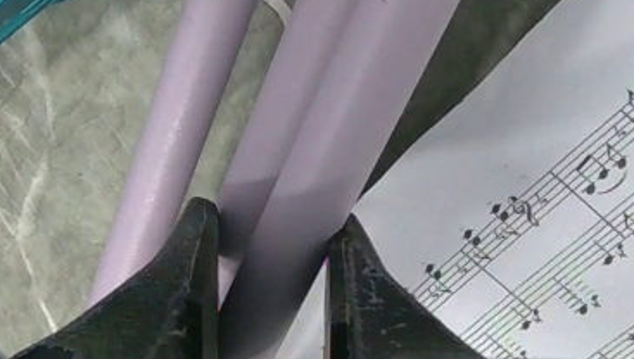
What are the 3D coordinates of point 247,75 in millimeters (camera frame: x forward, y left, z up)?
(177, 16, 25)

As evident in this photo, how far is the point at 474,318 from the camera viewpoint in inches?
7.33

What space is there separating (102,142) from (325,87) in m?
0.10

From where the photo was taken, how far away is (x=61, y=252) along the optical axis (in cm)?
21.7

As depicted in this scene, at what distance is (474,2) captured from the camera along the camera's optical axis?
15.6 centimetres

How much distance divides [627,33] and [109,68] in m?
0.12

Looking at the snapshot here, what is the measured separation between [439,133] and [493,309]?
4.7 centimetres

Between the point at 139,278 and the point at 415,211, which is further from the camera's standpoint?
the point at 415,211

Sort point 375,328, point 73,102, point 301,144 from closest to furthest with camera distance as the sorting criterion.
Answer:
point 375,328 → point 301,144 → point 73,102

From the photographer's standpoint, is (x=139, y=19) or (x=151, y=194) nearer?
(x=151, y=194)

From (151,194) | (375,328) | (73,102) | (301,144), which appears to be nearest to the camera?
(375,328)

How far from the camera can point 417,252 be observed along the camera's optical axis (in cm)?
18.3

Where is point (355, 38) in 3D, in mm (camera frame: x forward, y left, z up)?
(112, -6, 21)

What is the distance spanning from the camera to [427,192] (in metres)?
0.18

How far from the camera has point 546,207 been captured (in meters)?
0.17

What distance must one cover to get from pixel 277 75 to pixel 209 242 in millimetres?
31

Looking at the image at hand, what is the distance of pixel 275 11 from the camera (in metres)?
0.17

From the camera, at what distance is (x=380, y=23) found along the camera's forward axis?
109 millimetres

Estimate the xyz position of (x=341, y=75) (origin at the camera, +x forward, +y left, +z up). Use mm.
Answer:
(115, -4, 16)

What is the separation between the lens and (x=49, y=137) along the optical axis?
7.93 inches

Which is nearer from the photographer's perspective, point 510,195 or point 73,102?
point 510,195
